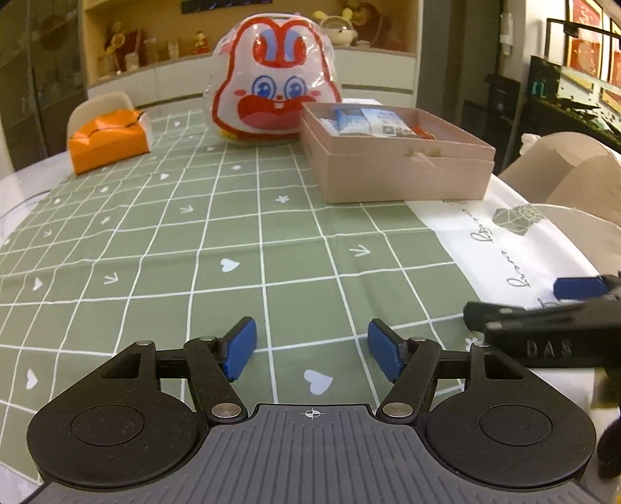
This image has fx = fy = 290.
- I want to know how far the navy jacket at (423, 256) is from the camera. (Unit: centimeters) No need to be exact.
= Not in frame
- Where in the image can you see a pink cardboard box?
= (404, 175)
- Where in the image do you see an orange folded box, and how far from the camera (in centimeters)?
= (109, 142), 38 cm
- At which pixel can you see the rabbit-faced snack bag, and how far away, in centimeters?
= (272, 85), 36 cm
